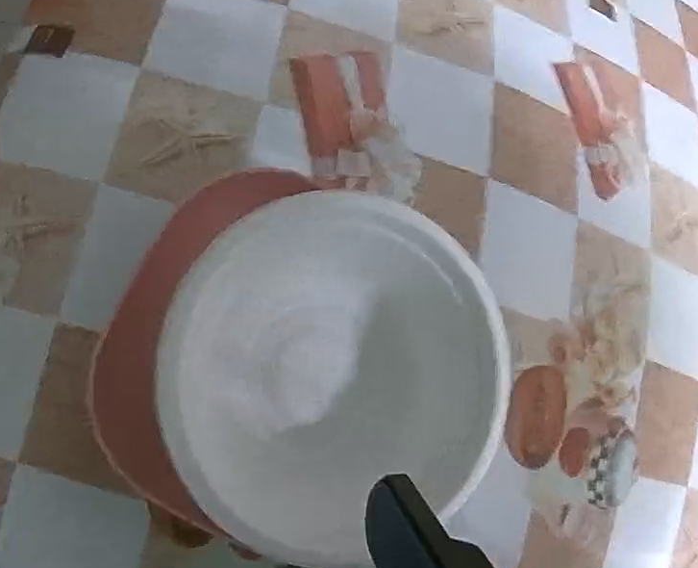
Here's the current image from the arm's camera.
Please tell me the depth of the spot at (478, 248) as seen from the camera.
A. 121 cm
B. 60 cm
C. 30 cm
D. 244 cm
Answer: C
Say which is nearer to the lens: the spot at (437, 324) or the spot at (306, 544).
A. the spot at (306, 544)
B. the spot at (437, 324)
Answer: A
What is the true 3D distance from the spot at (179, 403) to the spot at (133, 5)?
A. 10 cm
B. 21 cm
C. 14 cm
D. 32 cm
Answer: B
